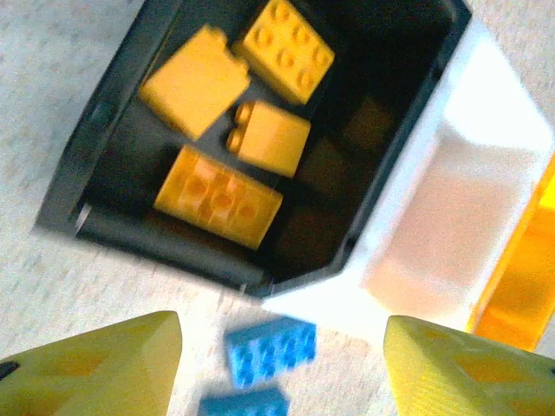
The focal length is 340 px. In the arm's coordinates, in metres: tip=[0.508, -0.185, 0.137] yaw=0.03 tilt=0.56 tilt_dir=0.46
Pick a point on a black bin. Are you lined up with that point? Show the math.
Black bin: pixel (95, 130)
Spot straight below the gripper: (199, 243)
Error right in the picture ≈ -0.039 m
Error up in the picture ≈ 0.054 m
Picture right, in the arm's axes = (cos(yaw), sin(yaw)) = (cos(0.03), sin(0.03)) = (1.000, 0.030)
Picture up, in the arm's axes = (-sin(yaw), cos(yaw)) = (-0.030, 1.000)
Move = error right × picture right + error up × picture up = -0.039 × (1.000, 0.030) + 0.054 × (-0.030, 1.000) = (-0.041, 0.053) m
New position = tip + move = (0.508, -0.185) + (-0.041, 0.053) = (0.467, -0.132) m
Distance to move = √((-0.041)² + 0.053²) = 0.067 m
Lined up (within 0.02 m)? 0.067 ≥ 0.02, so no
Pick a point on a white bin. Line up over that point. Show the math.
White bin: pixel (451, 217)
Spot straight below the gripper: (199, 243)
Error right in the picture ≈ 0.187 m
Error up in the picture ≈ -0.012 m (measured in the arm's xy plane; from this camera angle, the point appears above the landing spot)
Picture right, in the arm's axes = (cos(yaw), sin(yaw)) = (cos(0.03), sin(0.03)) = (1.000, 0.030)
Picture up, in the arm's axes = (-sin(yaw), cos(yaw)) = (-0.030, 1.000)
Move = error right × picture right + error up × picture up = 0.187 × (1.000, 0.030) + (-0.012) × (-0.030, 1.000) = (0.187, -0.006) m
New position = tip + move = (0.508, -0.185) + (0.187, -0.006) = (0.695, -0.191) m
Distance to move = √(0.187² + (-0.006)²) = 0.187 m
Lined up already (within 0.02 m)? 0.187 ≥ 0.02, so no
